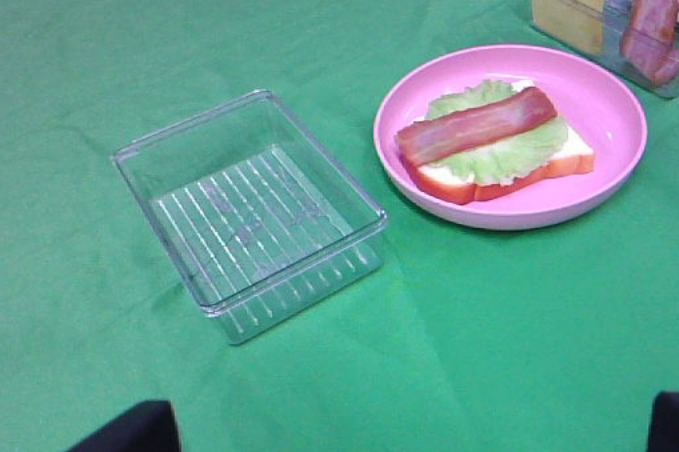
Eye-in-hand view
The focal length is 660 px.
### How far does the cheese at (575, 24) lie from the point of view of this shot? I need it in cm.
It's 61.1 cm away.

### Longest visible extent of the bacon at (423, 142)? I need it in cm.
close to 12.5 cm

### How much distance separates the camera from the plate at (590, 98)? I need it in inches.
Looks like 21.9 in.

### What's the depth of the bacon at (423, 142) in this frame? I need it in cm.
Approximately 51.4 cm.

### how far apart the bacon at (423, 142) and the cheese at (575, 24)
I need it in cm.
Close to 21.3 cm.

